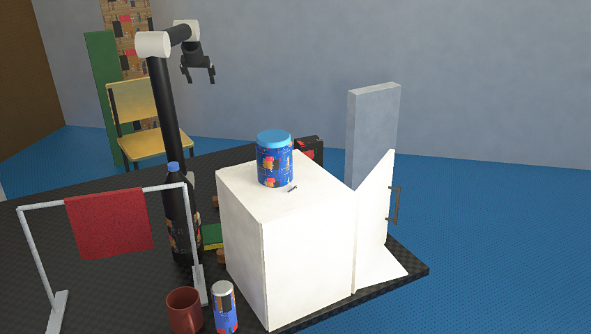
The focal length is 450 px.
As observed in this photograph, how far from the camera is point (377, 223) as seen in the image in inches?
49.62

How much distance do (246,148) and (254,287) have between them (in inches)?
38.88

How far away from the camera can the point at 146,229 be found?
1.105 metres

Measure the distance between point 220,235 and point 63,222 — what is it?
56.6 centimetres

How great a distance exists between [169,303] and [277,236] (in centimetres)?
34.4

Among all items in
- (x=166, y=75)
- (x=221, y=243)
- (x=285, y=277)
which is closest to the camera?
(x=285, y=277)

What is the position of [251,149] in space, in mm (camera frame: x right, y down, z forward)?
(-192, -75, 1993)

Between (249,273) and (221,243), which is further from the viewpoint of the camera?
(221,243)

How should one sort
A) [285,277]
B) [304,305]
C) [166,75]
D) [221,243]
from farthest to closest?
[221,243] → [166,75] → [304,305] → [285,277]

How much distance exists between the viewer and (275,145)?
1025 millimetres

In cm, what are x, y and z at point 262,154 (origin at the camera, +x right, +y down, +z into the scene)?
(-7.6, -2.8, 104.2)

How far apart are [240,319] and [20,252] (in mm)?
761

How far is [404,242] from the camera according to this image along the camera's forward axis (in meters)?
2.842

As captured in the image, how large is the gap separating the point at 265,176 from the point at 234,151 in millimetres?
943

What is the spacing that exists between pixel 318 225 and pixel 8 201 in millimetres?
1262

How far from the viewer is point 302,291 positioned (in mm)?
1101

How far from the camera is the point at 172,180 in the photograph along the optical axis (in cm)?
121.6

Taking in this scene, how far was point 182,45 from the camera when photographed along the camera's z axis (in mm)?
1538

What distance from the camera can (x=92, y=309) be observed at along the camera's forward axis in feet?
3.858

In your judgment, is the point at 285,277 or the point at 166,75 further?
the point at 166,75

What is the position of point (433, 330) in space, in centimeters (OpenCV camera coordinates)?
(68.0, 80.7, 222.6)

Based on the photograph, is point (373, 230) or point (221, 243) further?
point (221, 243)

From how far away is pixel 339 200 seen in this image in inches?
40.77
